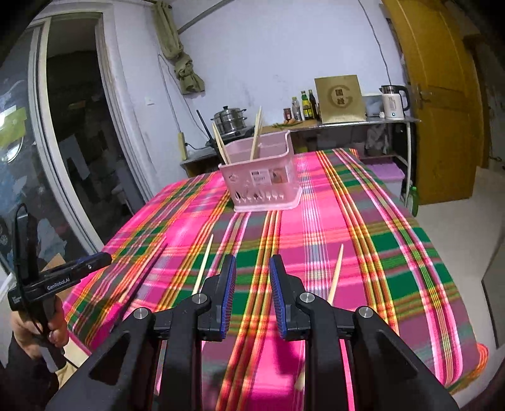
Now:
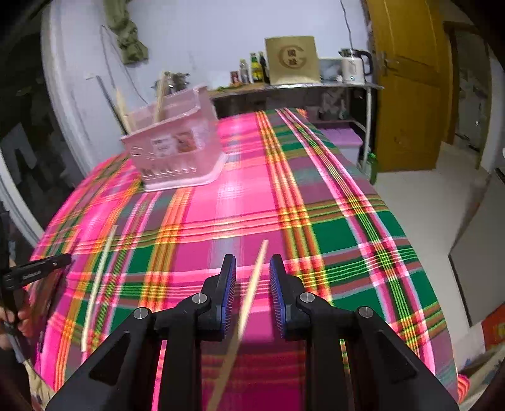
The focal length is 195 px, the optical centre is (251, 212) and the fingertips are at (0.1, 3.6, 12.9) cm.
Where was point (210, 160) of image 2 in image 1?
[293, 191]
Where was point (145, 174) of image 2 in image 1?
[238, 197]
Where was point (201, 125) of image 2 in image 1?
[289, 164]
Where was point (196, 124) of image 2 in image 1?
[287, 162]
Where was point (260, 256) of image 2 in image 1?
[340, 257]
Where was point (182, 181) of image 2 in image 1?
[270, 206]
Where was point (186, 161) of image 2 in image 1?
[276, 190]
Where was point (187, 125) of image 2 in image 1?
[281, 163]
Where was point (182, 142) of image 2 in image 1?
[276, 175]
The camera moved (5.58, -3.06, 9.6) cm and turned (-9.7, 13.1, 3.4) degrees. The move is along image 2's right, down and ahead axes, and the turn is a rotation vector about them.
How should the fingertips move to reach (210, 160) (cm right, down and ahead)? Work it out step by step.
In image 1: (293, 191)
Lens distortion: too large to triangulate
Estimated depth ≈ 28.1 cm
Right of the camera ≈ -6.1 cm
Down from the camera ≈ -7.7 cm
From the fingertips = (right, down, depth) − fingertips = (-6.1, -7.7, 28.1) − (0.1, 3.6, 12.9) = (-6.2, -11.3, 15.2) cm
Between the fingers? no
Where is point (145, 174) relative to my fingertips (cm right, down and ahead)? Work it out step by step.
In image 1: (238, 197)
Lens distortion: too large to triangulate
Estimated depth ≈ 29.3 cm
Right of the camera ≈ -18.2 cm
Down from the camera ≈ -6.4 cm
From the fingertips = (right, down, depth) − fingertips = (-18.2, -6.4, 29.3) − (0.1, 3.6, 12.9) = (-18.3, -10.0, 16.4) cm
Between the fingers? no
